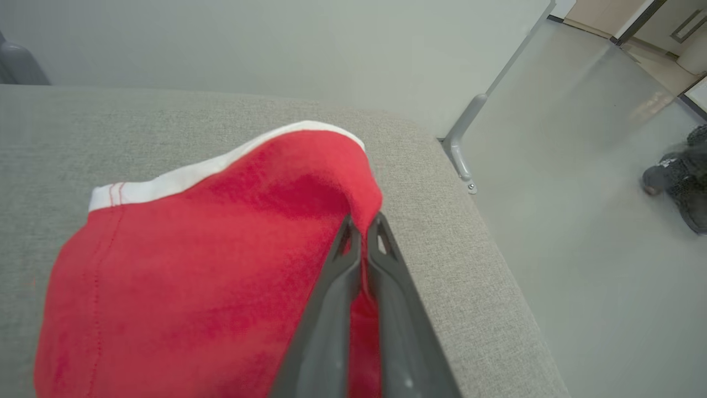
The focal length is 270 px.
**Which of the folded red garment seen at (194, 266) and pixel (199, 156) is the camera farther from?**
Pixel (199, 156) is more distant.

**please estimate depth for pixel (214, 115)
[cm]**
It's about 24.9 centimeters away.

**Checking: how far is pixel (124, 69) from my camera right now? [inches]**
It's 18.8 inches away.

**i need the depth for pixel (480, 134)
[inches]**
I'd say 39.8 inches.

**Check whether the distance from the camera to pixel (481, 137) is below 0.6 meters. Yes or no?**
No

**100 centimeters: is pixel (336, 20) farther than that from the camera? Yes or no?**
No

